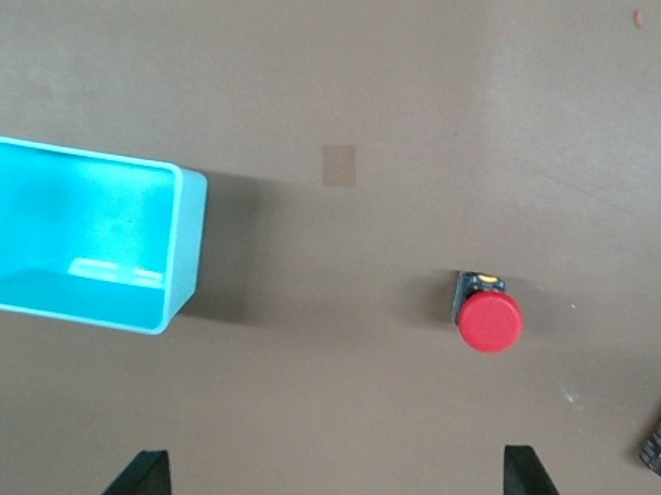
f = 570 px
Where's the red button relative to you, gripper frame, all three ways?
7.9 centimetres to the right, 0.4 centimetres up and 17.8 centimetres forward in the gripper frame.

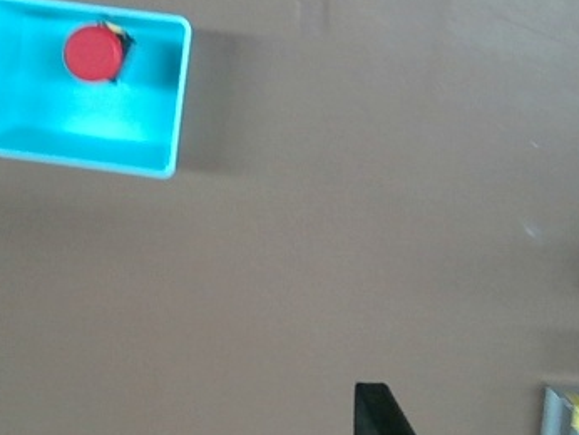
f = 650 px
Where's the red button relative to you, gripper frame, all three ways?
6.5 centimetres to the left, 11.0 centimetres up and 26.9 centimetres forward in the gripper frame.

